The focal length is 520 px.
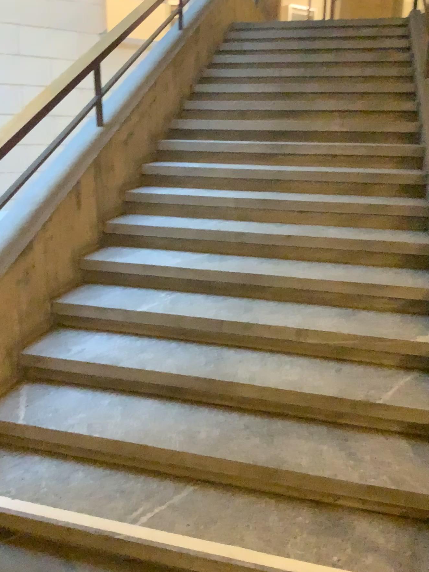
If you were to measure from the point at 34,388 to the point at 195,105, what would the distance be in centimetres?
294

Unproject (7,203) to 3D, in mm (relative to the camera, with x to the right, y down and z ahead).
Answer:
(-1037, -416, 2604)

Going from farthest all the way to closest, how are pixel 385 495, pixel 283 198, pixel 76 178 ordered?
pixel 283 198
pixel 76 178
pixel 385 495

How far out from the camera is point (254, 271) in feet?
9.41

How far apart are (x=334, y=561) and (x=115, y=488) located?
2.75ft

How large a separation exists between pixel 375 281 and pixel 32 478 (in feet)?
6.12

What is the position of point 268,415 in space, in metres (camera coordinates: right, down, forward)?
(0.24, 0.56, 2.26)

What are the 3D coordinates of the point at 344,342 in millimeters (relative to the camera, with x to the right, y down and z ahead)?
(603, 261, 2424)

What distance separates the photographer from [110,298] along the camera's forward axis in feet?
9.12

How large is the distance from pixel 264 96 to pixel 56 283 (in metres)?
2.72

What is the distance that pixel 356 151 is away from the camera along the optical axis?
3.78 m

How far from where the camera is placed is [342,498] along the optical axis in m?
1.94

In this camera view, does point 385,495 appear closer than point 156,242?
Yes

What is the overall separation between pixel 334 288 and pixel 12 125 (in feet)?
5.87

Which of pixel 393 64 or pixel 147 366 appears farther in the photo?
pixel 393 64

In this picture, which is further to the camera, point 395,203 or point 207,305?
point 395,203

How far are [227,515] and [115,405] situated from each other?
2.35ft

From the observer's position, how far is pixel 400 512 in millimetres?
1883

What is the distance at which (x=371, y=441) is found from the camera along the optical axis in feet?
6.77

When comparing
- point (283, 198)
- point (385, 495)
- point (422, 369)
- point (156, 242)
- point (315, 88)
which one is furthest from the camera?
point (315, 88)

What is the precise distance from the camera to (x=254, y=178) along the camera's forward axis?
3.57 meters

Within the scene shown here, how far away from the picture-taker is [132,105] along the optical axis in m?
3.62

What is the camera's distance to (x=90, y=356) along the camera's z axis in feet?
8.03
